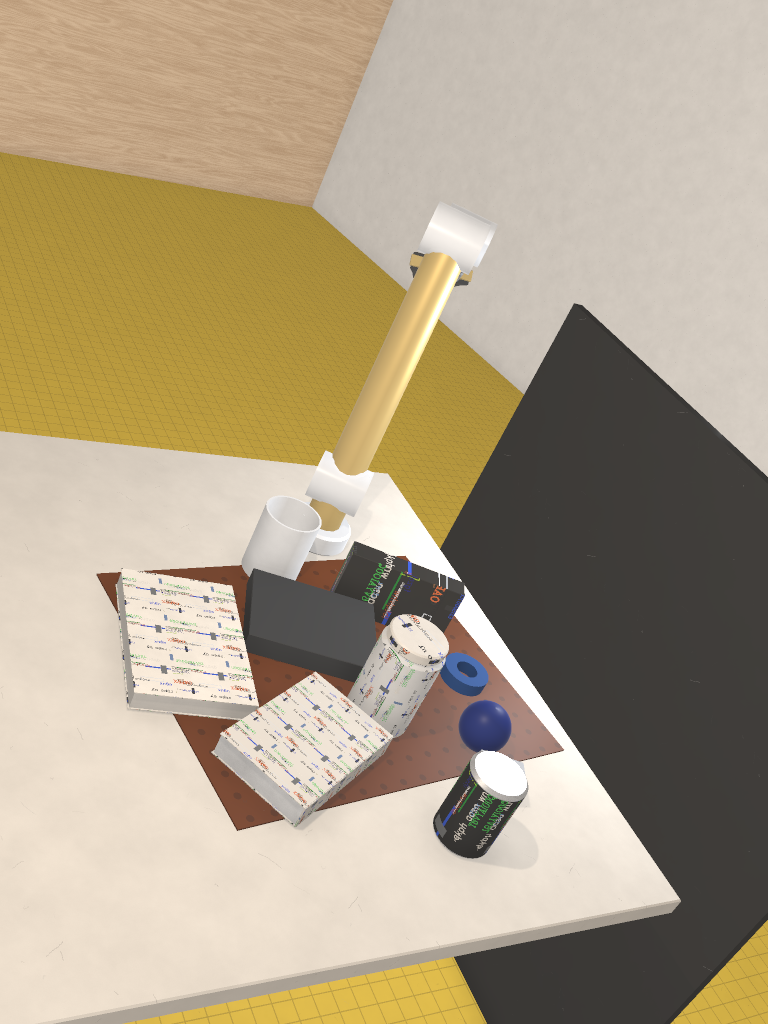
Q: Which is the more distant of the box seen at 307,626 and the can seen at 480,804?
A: the box
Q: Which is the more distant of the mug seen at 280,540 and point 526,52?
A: point 526,52
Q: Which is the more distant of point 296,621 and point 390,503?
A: point 390,503
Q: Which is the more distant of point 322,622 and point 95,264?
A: point 95,264
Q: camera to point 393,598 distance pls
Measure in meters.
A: 1.55 m
